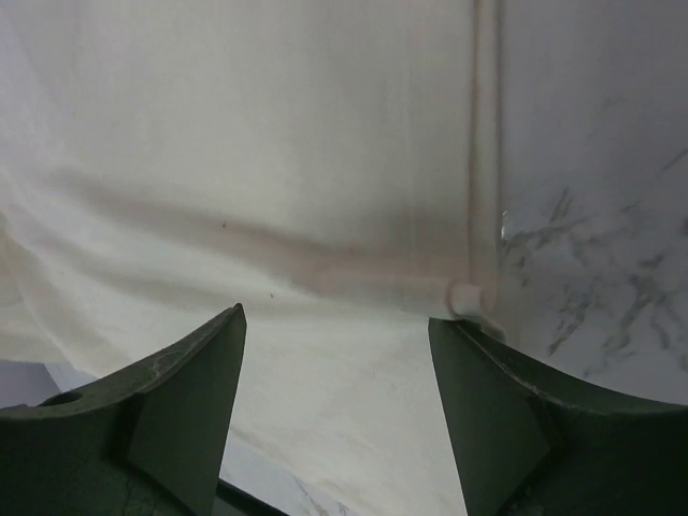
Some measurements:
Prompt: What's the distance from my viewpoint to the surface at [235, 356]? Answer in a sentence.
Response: The camera is 13.7 cm from the surface at [235, 356].

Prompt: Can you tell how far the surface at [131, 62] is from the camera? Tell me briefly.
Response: Close to 19.9 cm.

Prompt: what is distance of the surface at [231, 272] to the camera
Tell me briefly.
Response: Roughly 21.8 cm.

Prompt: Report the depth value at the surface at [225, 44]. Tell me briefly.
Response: Around 15.9 cm.

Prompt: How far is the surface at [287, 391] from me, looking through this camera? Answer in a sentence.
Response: I'd say 24.2 cm.

